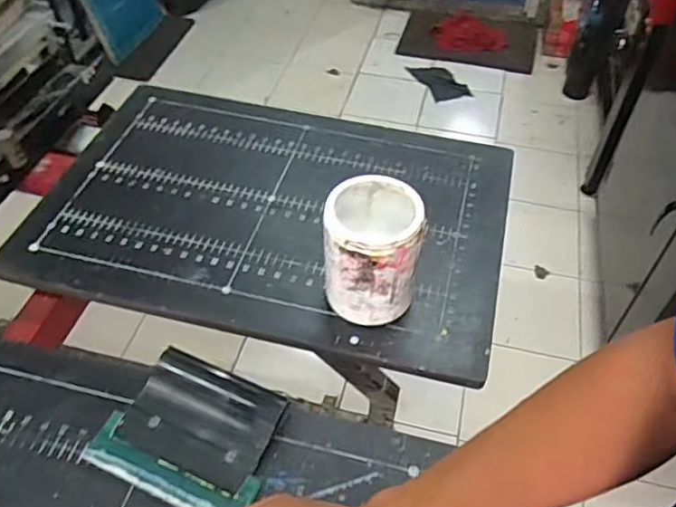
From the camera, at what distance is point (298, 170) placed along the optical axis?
0.86m

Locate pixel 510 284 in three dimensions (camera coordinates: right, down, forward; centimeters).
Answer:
(55.3, 10.0, 188.4)

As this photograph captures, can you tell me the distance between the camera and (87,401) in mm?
611

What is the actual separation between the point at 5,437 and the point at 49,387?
0.06m

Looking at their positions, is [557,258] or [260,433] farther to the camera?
[557,258]

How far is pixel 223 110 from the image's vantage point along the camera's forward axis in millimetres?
945

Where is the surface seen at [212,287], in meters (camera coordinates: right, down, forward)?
(-0.149, 0.040, 0.709)

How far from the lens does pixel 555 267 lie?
1954mm

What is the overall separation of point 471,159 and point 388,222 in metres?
0.27

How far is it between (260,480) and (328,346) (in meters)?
0.17

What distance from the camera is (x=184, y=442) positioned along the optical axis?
0.57 meters

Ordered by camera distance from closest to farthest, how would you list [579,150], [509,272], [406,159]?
1. [406,159]
2. [509,272]
3. [579,150]

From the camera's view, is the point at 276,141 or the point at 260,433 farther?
the point at 276,141

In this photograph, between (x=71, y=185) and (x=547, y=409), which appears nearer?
(x=547, y=409)

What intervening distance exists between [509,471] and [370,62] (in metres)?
2.65

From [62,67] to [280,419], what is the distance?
77.6cm

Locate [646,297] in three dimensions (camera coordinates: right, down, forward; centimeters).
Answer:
(66.9, 9.5, 127.0)

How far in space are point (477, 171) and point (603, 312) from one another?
1230 mm

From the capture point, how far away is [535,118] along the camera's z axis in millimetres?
2541

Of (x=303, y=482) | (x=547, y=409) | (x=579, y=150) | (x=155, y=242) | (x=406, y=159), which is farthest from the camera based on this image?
(x=579, y=150)

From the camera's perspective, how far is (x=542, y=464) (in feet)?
1.24

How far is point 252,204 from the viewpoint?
806 mm

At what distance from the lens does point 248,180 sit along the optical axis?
0.88 metres
